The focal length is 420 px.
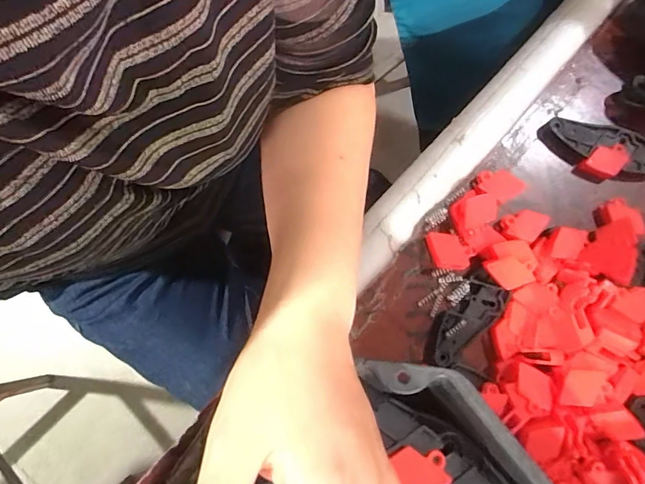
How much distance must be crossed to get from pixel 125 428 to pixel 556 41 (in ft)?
3.736

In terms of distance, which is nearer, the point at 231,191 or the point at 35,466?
the point at 231,191

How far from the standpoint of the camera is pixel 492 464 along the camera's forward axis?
0.252m

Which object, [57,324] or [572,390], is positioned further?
[57,324]

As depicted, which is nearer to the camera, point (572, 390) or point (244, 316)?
point (572, 390)

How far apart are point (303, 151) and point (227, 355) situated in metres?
0.301

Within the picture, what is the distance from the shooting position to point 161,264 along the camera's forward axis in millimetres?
487

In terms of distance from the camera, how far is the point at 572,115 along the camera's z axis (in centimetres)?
42.0

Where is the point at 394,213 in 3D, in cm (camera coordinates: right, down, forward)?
(6.6, -2.6, 38.6)

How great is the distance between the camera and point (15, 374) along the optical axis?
1.019 m

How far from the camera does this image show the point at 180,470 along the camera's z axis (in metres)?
0.364

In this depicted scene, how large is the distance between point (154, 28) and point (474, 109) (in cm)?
31.7

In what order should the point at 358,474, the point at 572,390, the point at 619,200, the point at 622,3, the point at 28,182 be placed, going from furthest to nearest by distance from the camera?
the point at 622,3 > the point at 619,200 > the point at 572,390 > the point at 28,182 > the point at 358,474

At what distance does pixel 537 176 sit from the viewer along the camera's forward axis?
0.414 m

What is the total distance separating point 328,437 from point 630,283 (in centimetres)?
33.6

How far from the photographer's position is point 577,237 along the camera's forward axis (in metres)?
0.387

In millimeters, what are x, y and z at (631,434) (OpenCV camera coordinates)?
(253, 158, 345)

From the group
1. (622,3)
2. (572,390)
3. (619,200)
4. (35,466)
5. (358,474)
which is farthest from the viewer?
(35,466)

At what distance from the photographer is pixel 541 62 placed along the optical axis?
411 mm

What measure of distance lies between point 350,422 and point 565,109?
394mm

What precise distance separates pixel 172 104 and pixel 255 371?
5.81 inches

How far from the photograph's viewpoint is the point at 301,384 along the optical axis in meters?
0.183

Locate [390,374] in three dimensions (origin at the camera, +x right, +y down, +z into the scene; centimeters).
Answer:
(3.8, 7.4, 23.6)
